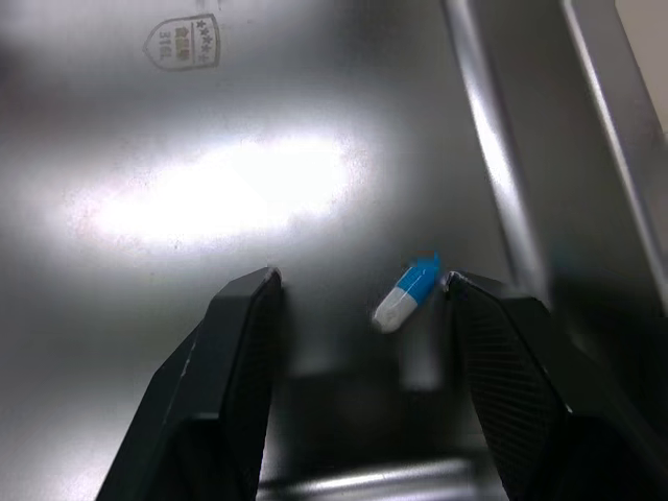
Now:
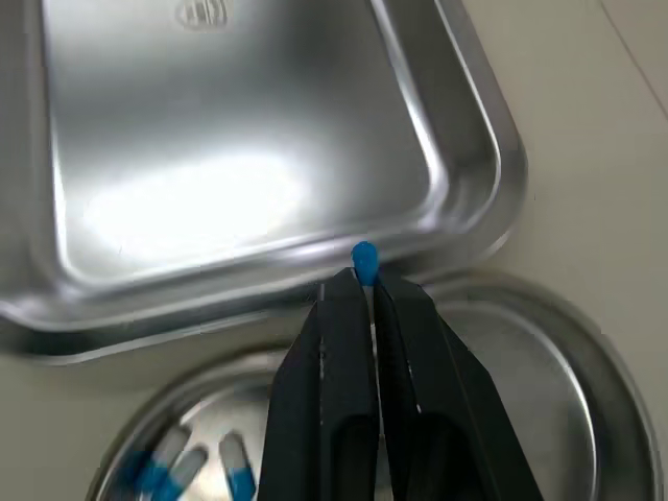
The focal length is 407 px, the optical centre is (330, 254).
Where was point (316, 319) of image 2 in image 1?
on the gripper
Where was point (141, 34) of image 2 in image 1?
[86, 99]
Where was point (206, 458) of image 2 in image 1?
out of view
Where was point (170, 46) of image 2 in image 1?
[127, 121]
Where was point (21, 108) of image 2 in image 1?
out of view
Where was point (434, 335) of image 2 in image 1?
on the gripper
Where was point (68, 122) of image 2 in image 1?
out of view
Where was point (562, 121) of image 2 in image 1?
out of view
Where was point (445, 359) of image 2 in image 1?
on the gripper
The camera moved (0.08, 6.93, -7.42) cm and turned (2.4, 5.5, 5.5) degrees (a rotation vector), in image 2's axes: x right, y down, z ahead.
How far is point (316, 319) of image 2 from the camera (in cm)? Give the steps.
In image 1: it moves with the camera, so can't triangulate
Estimated depth: about 7.6 cm
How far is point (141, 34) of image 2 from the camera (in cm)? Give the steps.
In image 1: (86, 99)
Lens distortion: small
Corrected for the turn = (86, 99) rotated by (-2.4, -5.5, -5.5) degrees = (19, 136)
Disparity in x = 19 - 141 = -122 px
Pixels from centre = 19 - 330 = -311 px
Depth = (focal length * move right - pixels from centre * move ahead) / disparity = (407 * 0.08 - (-311) * (-7.42)) / (-122) = (32.56 - 2307.62) / (-122) = -2275.06 / (-122) = 18.6 cm
